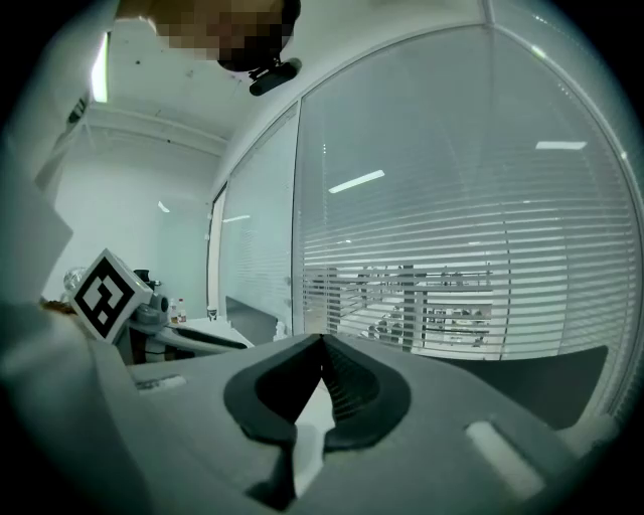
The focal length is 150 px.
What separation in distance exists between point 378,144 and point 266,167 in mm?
758

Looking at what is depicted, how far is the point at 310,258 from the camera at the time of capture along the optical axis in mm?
579

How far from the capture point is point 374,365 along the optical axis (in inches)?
2.46

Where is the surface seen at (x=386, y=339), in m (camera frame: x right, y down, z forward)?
(0.177, 0.230, 0.382)

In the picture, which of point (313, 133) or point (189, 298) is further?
point (189, 298)

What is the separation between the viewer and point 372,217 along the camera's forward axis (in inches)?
16.89

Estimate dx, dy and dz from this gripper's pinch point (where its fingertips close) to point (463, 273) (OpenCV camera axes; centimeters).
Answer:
(32.2, -1.8, 16.7)

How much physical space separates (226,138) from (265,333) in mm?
2942

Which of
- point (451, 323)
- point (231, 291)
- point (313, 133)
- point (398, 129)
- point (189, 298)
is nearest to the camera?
point (451, 323)

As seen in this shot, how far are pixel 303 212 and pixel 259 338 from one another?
704 millimetres

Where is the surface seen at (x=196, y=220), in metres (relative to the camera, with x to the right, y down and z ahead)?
(-1.962, -0.572, 1.917)

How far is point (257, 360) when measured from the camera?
66mm

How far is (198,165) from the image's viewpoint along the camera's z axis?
1.872 meters

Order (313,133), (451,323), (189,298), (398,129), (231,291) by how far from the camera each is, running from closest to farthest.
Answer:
(451,323)
(398,129)
(313,133)
(231,291)
(189,298)

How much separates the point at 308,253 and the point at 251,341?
2.296ft

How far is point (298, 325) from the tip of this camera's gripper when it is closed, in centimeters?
55.6

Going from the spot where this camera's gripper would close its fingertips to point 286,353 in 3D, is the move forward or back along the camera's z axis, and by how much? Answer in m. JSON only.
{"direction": "back", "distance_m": 0.028}

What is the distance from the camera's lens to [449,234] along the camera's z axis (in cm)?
29.7

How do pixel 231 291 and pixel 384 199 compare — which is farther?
pixel 231 291

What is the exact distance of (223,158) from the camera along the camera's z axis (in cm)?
187.3

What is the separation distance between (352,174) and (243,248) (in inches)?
34.19

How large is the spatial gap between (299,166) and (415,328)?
77.3 cm

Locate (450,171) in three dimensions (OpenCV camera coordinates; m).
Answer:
(0.319, -0.219, 0.289)

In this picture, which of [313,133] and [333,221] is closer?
[333,221]

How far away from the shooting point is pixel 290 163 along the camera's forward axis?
27.54 inches

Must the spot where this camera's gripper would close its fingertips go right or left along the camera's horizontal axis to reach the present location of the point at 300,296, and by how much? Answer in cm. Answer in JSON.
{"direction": "left", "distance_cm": 8.9}

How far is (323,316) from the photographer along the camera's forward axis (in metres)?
0.531
